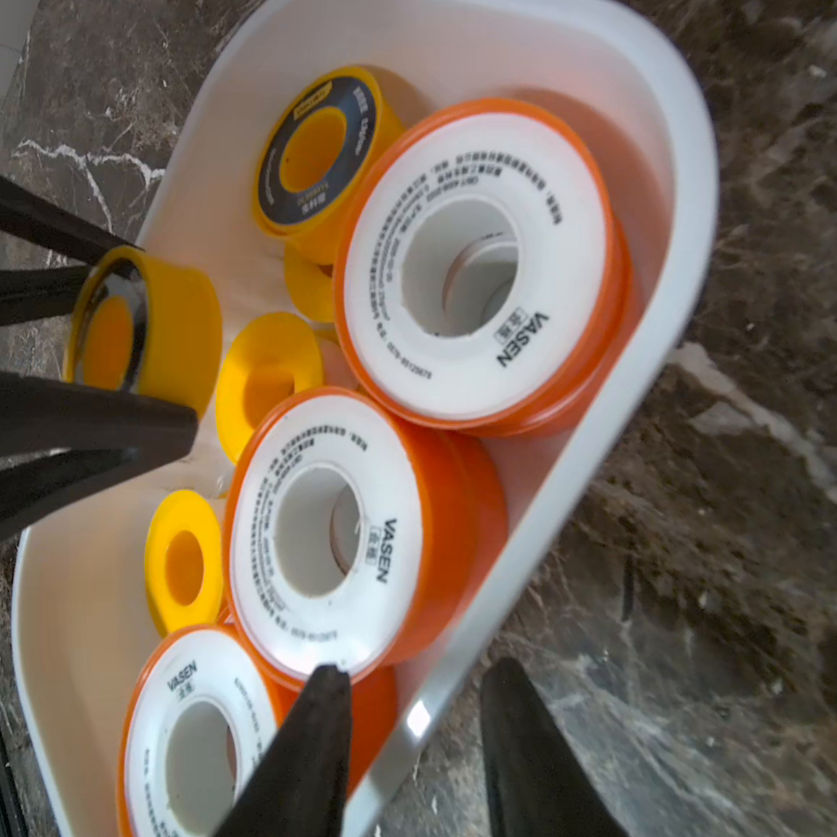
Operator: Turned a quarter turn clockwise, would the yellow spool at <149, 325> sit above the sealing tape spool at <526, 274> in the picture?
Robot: yes
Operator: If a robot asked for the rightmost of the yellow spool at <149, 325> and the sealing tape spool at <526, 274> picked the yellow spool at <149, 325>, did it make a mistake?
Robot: yes
